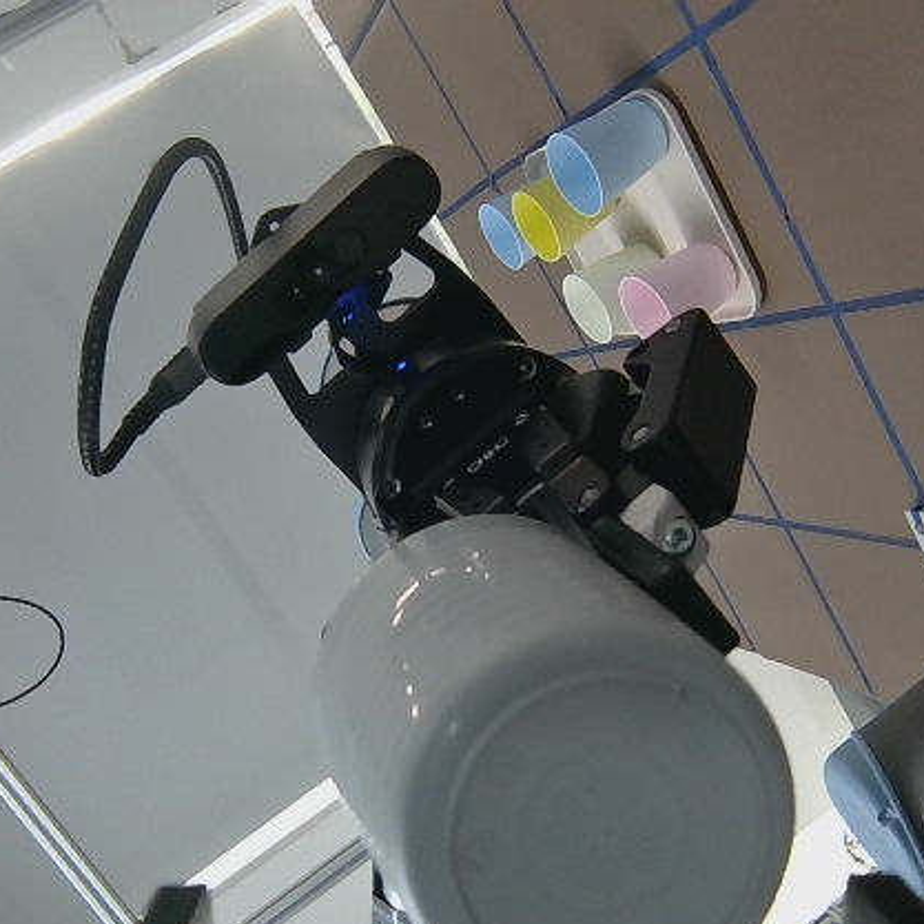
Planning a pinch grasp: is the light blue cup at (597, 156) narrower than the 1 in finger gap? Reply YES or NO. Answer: NO.
